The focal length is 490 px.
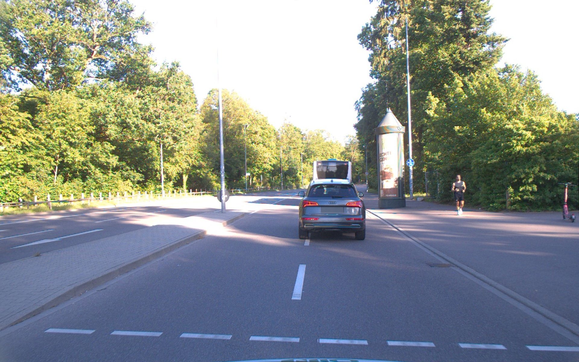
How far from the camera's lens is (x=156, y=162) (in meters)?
59.5

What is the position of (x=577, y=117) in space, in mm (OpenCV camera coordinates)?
(12999, -2665, 22349)

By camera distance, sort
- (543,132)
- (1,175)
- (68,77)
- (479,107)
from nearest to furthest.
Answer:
(543,132) < (479,107) < (1,175) < (68,77)

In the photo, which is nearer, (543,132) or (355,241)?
(355,241)

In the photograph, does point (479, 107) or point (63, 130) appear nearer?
point (479, 107)

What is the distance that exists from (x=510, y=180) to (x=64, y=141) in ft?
136

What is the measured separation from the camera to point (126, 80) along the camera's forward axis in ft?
215

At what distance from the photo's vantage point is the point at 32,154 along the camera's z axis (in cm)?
3949

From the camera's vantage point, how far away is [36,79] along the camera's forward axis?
5202 centimetres

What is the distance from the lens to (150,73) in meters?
54.7

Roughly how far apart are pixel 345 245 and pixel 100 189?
41.2 metres

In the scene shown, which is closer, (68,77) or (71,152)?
(71,152)

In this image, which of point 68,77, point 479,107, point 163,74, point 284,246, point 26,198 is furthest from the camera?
point 163,74

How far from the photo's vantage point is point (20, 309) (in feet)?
19.2

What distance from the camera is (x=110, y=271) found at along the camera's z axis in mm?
8009

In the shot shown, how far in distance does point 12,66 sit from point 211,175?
2010 inches

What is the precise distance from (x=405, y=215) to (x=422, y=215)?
87cm

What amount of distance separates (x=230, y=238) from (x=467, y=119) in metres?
18.8

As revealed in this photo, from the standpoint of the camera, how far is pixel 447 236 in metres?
14.2

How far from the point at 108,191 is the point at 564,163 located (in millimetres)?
41908

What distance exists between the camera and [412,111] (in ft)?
142

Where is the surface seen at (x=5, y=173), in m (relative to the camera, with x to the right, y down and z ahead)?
(-20.39, -0.30, 34.38)

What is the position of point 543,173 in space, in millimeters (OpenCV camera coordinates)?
(10975, -209, 21429)
